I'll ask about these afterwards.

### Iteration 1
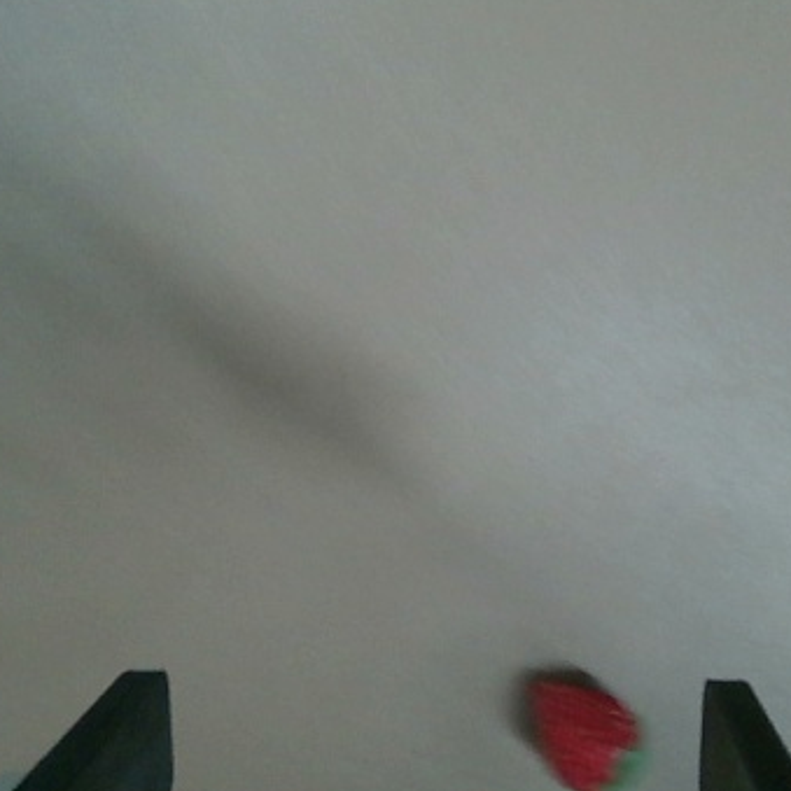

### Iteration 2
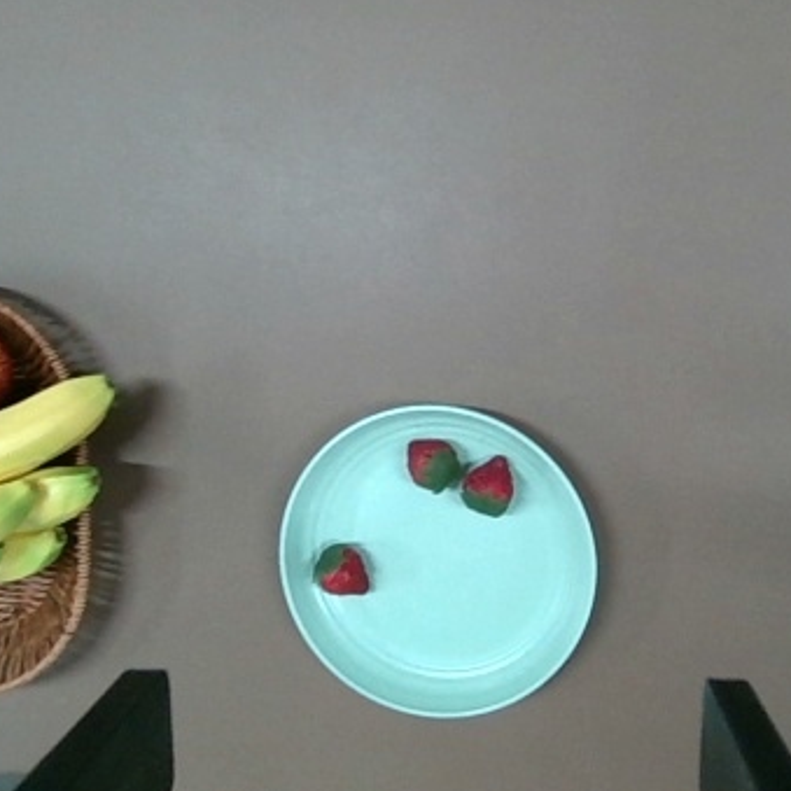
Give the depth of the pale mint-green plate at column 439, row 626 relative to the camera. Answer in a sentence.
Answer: From the lens, the pale mint-green plate at column 439, row 626 is about 58.1 cm away.
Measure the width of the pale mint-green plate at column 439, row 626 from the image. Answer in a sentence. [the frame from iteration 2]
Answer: From the image, the width of the pale mint-green plate at column 439, row 626 is estimated at 20.1 cm.
